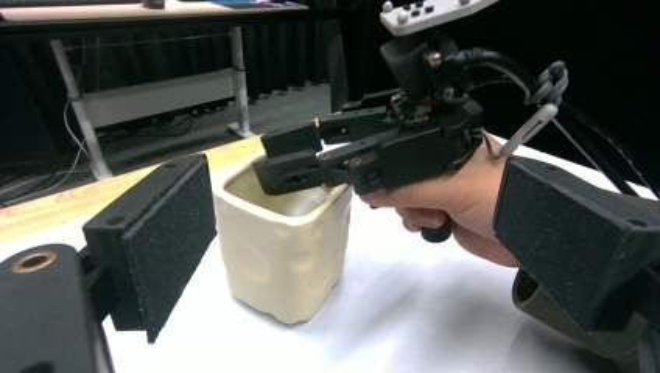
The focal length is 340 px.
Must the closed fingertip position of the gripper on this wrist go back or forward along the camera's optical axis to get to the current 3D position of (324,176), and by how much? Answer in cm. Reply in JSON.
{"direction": "forward", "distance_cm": 9.2}

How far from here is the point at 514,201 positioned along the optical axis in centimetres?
9.2

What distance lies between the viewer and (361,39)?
145.5cm

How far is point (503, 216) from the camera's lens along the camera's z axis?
3.85 inches

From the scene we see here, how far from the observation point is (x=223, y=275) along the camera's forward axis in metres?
0.303

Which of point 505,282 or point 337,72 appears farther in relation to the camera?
point 337,72

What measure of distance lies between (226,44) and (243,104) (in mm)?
536

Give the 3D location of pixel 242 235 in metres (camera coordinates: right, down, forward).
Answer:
(-0.058, 0.032, 0.222)

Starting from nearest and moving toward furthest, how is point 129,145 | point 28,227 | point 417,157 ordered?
point 417,157 → point 28,227 → point 129,145

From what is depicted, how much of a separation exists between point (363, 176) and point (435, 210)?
72 mm

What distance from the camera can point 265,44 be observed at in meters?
2.342

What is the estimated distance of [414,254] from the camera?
0.335 metres

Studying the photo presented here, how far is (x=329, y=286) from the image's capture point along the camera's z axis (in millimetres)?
273

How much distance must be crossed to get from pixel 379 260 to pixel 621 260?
27.2 centimetres

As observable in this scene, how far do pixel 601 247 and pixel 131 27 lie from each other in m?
1.181

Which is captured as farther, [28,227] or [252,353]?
[28,227]

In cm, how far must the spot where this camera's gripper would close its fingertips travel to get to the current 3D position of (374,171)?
8.2

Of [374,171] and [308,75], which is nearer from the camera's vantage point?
[374,171]

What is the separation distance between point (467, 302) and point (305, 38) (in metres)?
2.595

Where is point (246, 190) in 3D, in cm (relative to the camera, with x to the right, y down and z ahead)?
(-6.5, 0.3, 26.4)

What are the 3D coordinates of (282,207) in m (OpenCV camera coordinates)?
(-0.042, 0.018, 0.300)

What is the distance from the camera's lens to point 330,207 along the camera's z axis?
0.721ft

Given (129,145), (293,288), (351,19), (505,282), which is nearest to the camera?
(293,288)

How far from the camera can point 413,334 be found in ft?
0.855

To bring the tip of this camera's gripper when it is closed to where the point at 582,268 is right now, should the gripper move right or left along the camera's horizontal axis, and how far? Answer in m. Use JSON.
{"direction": "right", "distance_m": 0.043}

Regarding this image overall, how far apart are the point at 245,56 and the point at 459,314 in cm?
232.9

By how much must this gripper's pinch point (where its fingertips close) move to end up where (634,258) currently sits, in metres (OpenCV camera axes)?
(0.046, 0.011, -0.050)
